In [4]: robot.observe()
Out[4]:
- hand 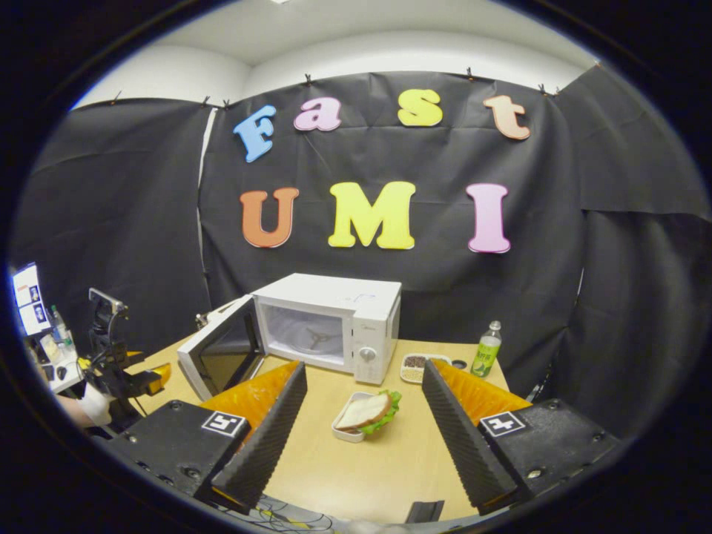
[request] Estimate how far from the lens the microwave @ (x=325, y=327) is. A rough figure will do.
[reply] 74 cm
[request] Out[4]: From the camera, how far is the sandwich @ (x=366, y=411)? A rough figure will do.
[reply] 39 cm
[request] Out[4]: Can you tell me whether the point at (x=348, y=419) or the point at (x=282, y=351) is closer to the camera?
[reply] the point at (x=348, y=419)
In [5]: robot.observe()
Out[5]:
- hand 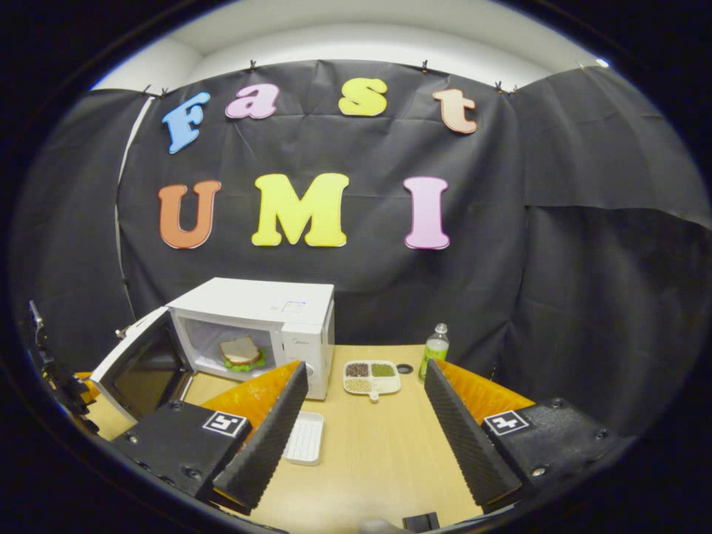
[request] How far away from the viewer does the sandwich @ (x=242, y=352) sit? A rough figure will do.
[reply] 58 cm
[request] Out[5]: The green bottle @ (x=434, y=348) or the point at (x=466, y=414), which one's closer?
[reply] the point at (x=466, y=414)
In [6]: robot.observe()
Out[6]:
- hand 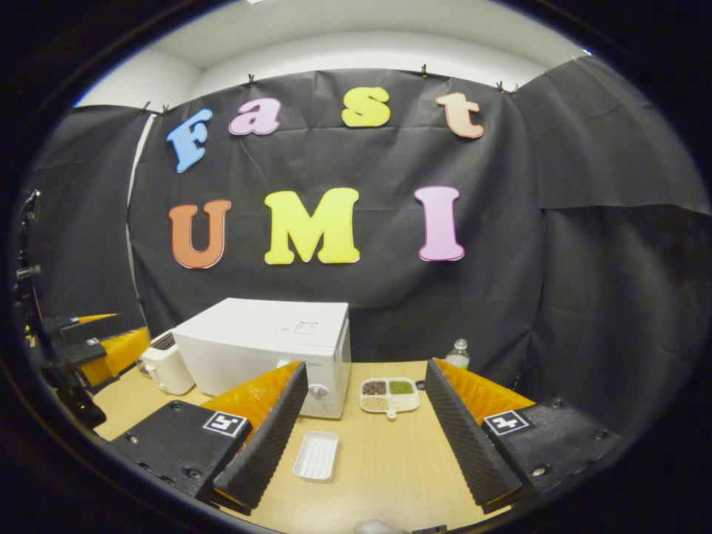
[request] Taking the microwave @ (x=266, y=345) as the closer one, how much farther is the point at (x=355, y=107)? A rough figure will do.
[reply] 33 cm
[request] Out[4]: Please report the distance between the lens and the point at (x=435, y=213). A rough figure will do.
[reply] 88 cm
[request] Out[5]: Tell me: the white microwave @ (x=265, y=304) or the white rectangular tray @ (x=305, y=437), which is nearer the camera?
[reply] the white rectangular tray
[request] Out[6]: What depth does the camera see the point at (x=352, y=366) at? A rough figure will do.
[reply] 75 cm
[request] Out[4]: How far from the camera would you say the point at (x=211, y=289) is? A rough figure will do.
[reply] 119 cm
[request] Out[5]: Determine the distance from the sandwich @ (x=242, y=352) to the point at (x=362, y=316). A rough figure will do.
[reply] 48 cm
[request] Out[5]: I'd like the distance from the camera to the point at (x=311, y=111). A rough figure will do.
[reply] 75 cm
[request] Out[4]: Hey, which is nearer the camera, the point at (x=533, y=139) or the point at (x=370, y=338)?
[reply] the point at (x=370, y=338)
